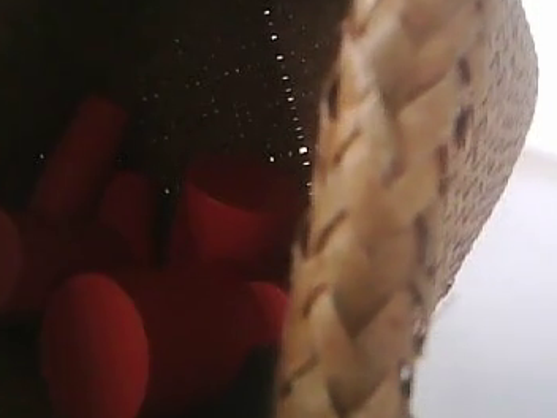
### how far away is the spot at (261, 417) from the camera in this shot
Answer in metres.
It's about 0.094 m away.

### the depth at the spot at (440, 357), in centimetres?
36.7 cm or so.

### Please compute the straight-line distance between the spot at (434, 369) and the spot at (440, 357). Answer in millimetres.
~7 mm

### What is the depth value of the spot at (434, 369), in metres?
The depth is 0.364 m.

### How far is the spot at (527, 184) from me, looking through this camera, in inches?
The camera is 16.6 in from the spot at (527, 184).

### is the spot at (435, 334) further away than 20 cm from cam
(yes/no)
Yes

